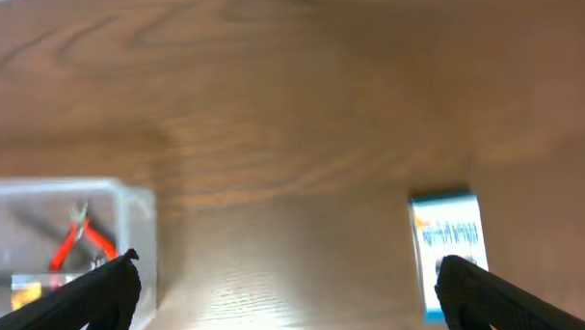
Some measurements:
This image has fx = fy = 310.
**For this image, determine the depth of the surface at x=56, y=250. A rough figure will do.**
412 millimeters.

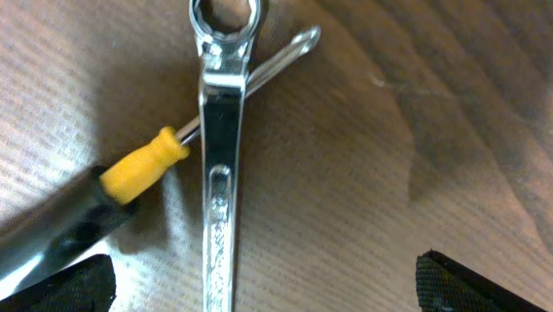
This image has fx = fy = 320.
**For this image, determine the depth of the surface at x=260, y=194. A rough figure will do.**
110 millimeters.

